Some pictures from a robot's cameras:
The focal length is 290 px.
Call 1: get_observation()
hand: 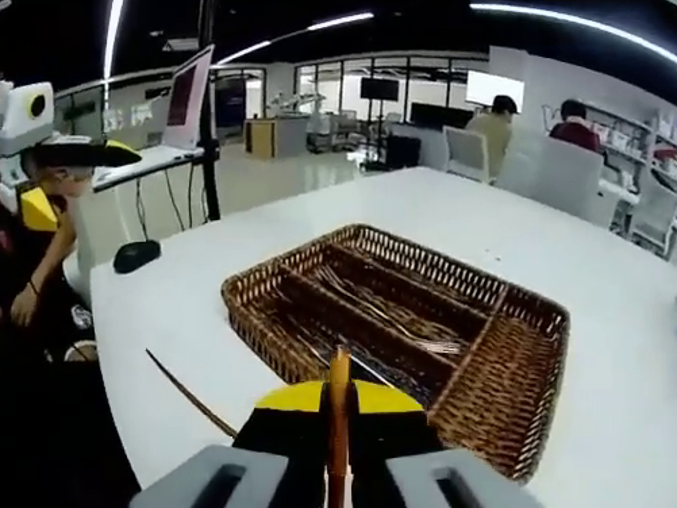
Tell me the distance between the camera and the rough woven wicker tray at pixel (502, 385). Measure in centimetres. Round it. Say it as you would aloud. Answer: Twenty-four centimetres
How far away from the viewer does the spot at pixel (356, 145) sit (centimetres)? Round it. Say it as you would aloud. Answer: Four hundred eighty-three centimetres
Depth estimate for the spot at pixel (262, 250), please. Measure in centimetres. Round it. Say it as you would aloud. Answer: Forty-eight centimetres
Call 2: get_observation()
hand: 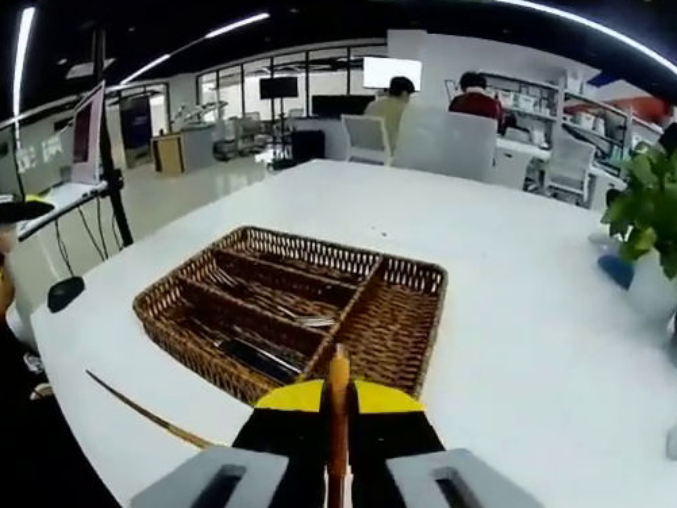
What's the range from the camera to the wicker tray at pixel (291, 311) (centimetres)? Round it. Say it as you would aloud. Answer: Thirty-six centimetres
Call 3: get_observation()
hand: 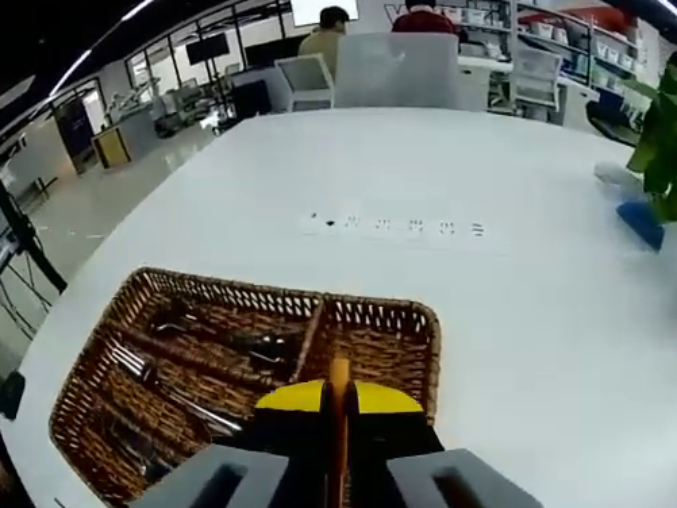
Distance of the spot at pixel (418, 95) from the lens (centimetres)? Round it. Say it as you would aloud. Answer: Eighty-three centimetres
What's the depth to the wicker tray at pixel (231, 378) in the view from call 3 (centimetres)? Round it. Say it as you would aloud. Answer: Twenty-two centimetres
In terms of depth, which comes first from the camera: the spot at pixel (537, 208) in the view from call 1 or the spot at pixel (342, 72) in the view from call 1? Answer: The spot at pixel (537, 208) in the view from call 1
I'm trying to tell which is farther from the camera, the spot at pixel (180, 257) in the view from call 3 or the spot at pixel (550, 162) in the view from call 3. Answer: The spot at pixel (550, 162) in the view from call 3
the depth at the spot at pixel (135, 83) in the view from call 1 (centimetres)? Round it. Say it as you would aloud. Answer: Three hundred eighty-eight centimetres
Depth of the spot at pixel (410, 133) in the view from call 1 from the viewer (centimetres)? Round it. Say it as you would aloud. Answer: Four hundred five centimetres
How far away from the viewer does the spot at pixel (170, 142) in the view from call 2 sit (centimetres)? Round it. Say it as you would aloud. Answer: Four hundred two centimetres
